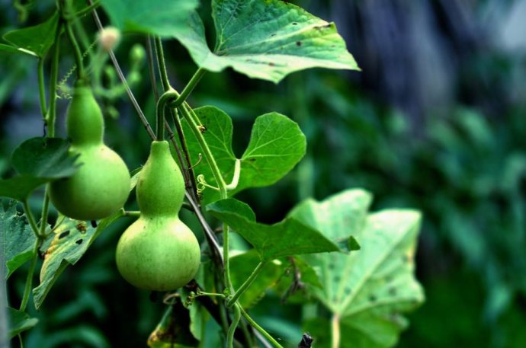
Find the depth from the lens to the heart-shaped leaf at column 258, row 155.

Around 36.8 in.

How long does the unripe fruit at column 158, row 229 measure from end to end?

4.5 in.

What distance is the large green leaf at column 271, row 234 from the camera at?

Approximately 31.2 in.

